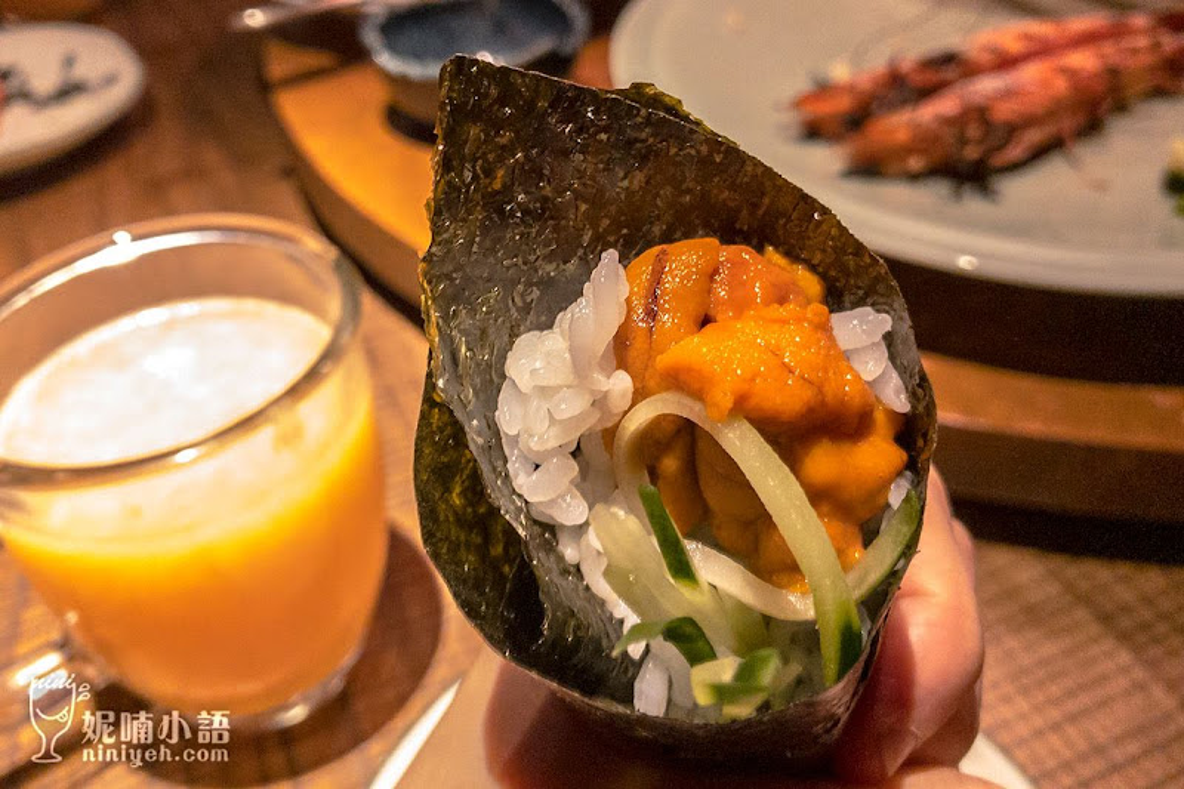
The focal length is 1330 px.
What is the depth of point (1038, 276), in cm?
30.0
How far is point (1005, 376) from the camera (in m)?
0.30
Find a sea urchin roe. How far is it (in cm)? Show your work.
Position in the image: (758, 381)
Edges: (669, 244), (847, 567)
Span in pixels = √((847 - 669)² + (567 - 244)²) = 369 px
Physical span ≈ 4.8 cm
Distance = focal length · physical span / span in pixels = 1330 · 4.8 / 369 = 17.3 cm
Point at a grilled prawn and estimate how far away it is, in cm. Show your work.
Position in the image: (956, 65)
Edges: (799, 113), (1181, 12)
Span in pixels = √((1181 - 799)² + (113 - 12)²) = 395 px
Physical span ≈ 13.0 cm
Distance = focal length · physical span / span in pixels = 1330 · 13.0 / 395 = 43.8 cm
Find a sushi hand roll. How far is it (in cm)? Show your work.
Position in the image: (659, 419)
Edges: (535, 76), (801, 763)
Span in pixels = √((801 - 535)² + (763 - 76)²) = 737 px
Physical span ≈ 9.8 cm
Distance = focal length · physical span / span in pixels = 1330 · 9.8 / 737 = 17.7 cm
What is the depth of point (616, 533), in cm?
17.6
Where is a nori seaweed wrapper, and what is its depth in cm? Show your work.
Position in the image: (521, 277)
Edges: (563, 82), (634, 733)
Span in pixels = √((634 - 563)² + (733 - 82)²) = 655 px
Physical span ≈ 8.9 cm
Distance = focal length · physical span / span in pixels = 1330 · 8.9 / 655 = 18.1 cm
